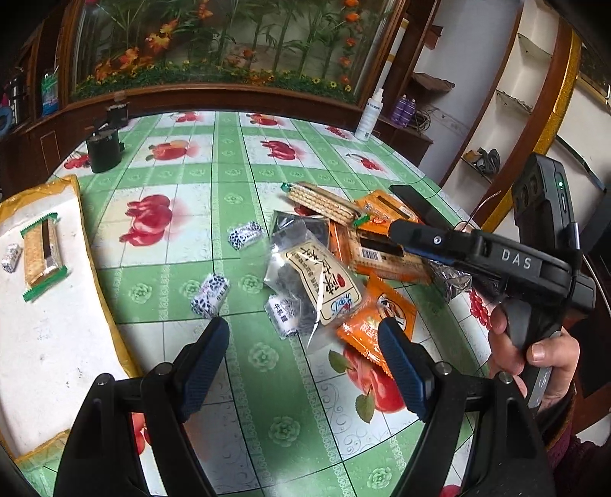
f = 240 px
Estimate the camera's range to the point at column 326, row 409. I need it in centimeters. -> Approximately 14.8 centimeters.
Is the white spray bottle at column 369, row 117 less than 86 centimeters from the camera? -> Yes.
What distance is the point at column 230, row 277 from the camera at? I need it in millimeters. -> Approximately 204 millimeters.
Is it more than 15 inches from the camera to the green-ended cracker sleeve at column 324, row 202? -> No.
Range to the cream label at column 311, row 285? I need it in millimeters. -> Approximately 165 millimeters.
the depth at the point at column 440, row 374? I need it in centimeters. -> Approximately 6.8 centimeters.
